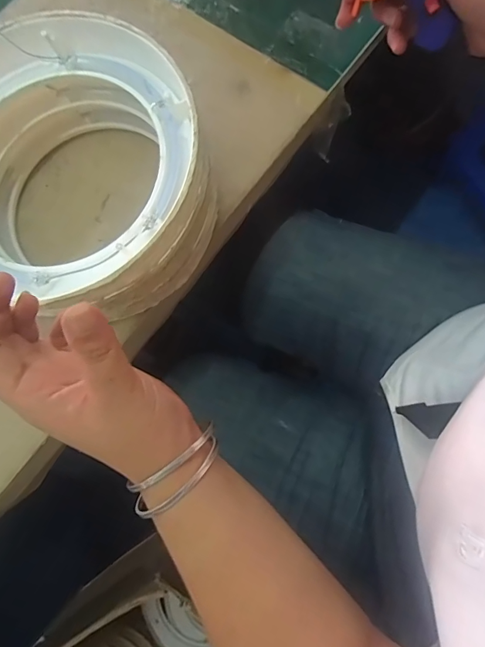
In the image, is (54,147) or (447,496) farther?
(54,147)

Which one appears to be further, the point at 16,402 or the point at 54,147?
the point at 54,147

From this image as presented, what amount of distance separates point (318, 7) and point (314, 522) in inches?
19.16

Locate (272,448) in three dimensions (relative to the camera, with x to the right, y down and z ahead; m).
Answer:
(0.031, 0.119, 0.404)

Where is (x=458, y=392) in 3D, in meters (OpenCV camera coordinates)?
(0.161, 0.050, 0.299)

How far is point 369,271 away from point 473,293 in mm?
103

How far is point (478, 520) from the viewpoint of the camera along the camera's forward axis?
0.563 ft

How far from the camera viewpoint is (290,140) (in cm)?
36.1

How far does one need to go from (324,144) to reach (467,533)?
376mm

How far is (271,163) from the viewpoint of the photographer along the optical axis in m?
0.361

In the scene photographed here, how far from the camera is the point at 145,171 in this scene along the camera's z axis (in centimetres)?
36.7

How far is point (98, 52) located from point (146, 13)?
0.427ft

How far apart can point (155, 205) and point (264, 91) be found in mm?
184

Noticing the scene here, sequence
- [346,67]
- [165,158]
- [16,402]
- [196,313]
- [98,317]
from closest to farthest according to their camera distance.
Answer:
[98,317], [16,402], [165,158], [346,67], [196,313]

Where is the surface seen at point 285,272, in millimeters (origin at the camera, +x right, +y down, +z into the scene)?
(49, -58, 445)

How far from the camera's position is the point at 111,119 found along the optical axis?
36.6 centimetres

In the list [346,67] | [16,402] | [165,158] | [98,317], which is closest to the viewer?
[98,317]

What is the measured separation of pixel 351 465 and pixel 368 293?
172mm

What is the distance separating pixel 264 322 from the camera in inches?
19.41

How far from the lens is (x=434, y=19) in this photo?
243mm

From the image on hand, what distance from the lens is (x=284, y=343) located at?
49.8cm

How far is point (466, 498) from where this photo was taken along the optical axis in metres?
0.180

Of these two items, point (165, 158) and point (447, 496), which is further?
point (165, 158)
